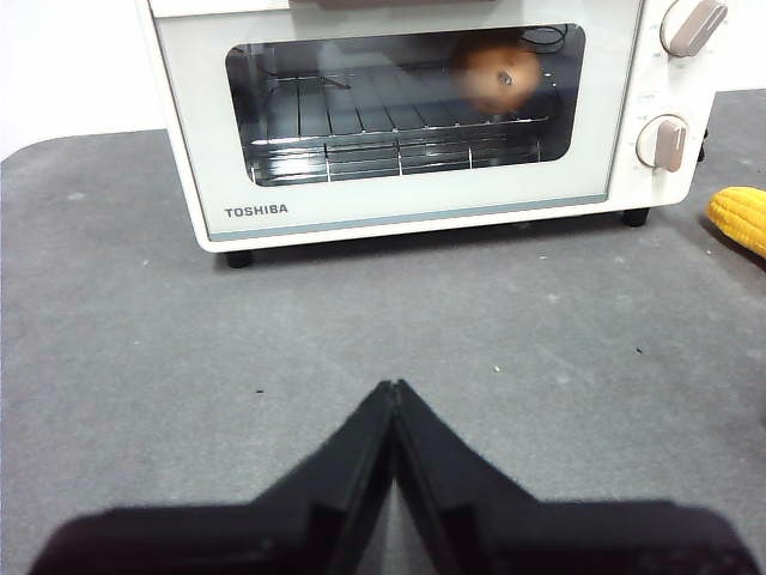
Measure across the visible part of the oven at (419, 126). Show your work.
Actual span ≈ 35.7 cm
Edge pixels: (168, 126), (705, 126)
Span in the image = 705 - 168 = 537 px
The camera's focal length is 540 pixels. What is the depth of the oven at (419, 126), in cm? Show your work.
Depth = focal length * actual span / span in the image = 540 * 35.7 / 537 = 35.9 cm
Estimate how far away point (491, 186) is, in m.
0.386
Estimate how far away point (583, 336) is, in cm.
32.8
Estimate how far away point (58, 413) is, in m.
0.289
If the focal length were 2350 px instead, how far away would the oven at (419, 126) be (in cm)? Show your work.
Depth = focal length * actual span / span in the image = 2350 * 35.7 / 537 = 156.2 cm
